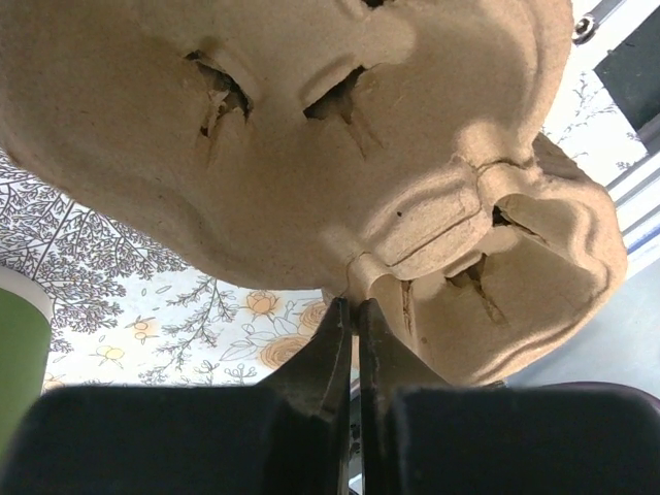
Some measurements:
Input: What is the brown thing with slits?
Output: It looks like a cup carrier.
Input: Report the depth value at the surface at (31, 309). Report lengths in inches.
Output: 8.2 inches.
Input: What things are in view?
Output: A brown pulp cup carrier, dark gripper fingers, a floral-patterned surface, part of a green object with a pale rim, and pale metal-like framing.
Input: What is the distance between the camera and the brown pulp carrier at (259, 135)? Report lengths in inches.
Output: 5.1 inches.
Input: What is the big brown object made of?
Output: It seems to be made of moulded paper pulp.
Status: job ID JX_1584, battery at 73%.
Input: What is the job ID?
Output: JX_1584
